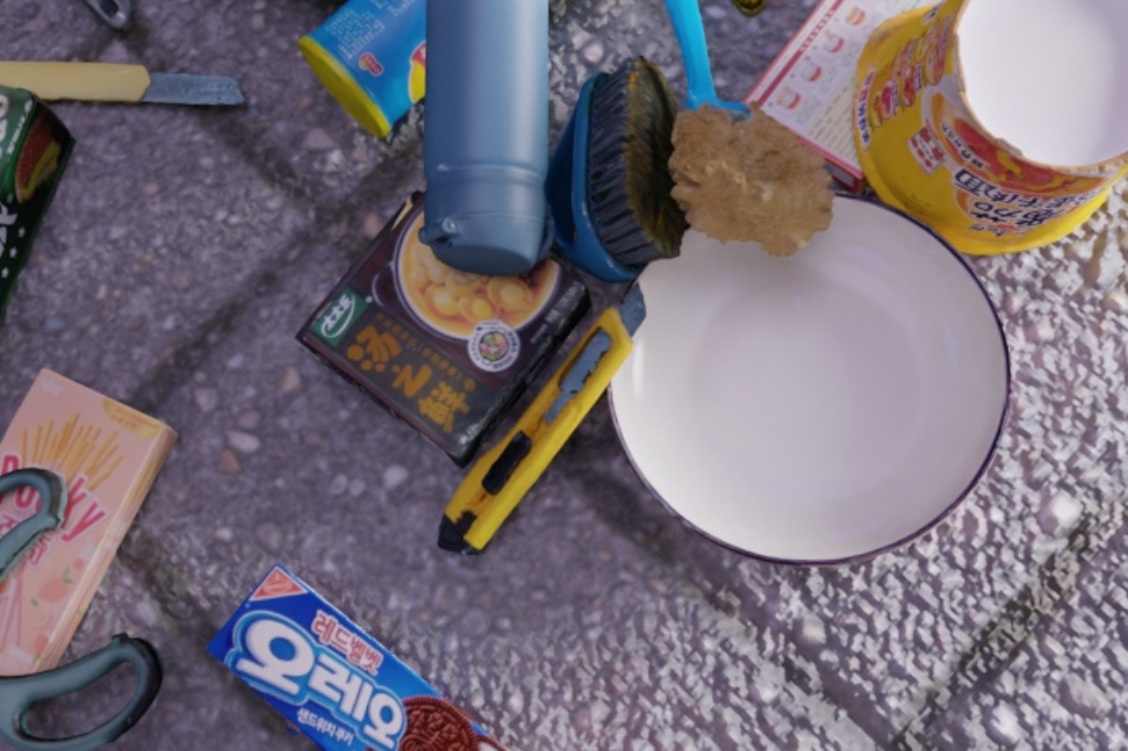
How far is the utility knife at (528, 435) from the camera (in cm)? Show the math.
Edges: (643, 291), (442, 548)
True size across the line of sight ≈ 16.3 cm
Size in pixels = sqrt((643 - 442)^2 + (548 - 291)^2) = 326 px
Focal length ≈ 1500 px
Depth = focal length * true size / size in pixels = 1500 * 16.3 / 326 = 75.0 cm
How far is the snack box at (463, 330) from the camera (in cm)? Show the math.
Edges: (367, 249), (542, 380)
True size across the line of sight ≈ 11.6 cm
Size in pixels = sqrt((542 - 367)^2 + (380 - 249)^2) = 219 px
Depth = focal length * true size / size in pixels = 1500 * 11.6 / 219 = 79.5 cm
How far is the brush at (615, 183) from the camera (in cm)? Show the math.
Edges: (604, 72), (622, 282)
True size across the line of sight ≈ 11.0 cm
Size in pixels = sqrt((622 - 604)^2 + (282 - 72)^2) = 211 px
Depth = focal length * true size / size in pixels = 1500 * 11.0 / 211 = 78.2 cm
